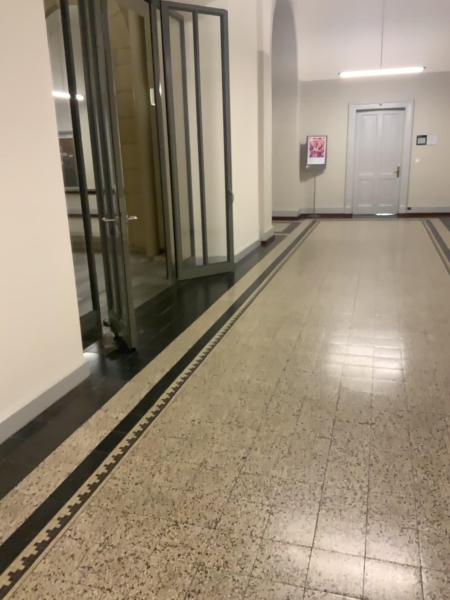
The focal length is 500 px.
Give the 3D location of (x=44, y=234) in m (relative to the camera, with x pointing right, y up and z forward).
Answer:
(-1.08, 0.36, 3.02)

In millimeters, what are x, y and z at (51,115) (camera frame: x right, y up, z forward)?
(-1048, 1085, 3047)

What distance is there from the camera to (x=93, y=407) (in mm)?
3100

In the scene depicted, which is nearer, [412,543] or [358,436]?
[412,543]

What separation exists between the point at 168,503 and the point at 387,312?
317 centimetres

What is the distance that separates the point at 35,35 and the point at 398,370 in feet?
10.3

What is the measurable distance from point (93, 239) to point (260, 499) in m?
2.91

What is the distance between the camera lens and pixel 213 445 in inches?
105

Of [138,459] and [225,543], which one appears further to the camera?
[138,459]

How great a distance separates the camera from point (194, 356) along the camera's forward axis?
3.87m

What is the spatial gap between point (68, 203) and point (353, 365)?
2763mm

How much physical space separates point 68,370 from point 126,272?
905 mm

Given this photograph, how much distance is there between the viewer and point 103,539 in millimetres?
2041

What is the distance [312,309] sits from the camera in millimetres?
4871

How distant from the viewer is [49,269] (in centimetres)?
308

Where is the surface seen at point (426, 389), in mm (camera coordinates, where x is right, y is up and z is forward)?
(1299, -614, 3215)

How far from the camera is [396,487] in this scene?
2.29 metres

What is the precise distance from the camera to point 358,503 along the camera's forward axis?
219 cm

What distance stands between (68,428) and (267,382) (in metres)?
1.31

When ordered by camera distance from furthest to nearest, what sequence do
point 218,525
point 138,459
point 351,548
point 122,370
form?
point 122,370 → point 138,459 → point 218,525 → point 351,548

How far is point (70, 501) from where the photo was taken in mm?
2268

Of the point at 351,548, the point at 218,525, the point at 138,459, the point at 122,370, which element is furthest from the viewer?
the point at 122,370
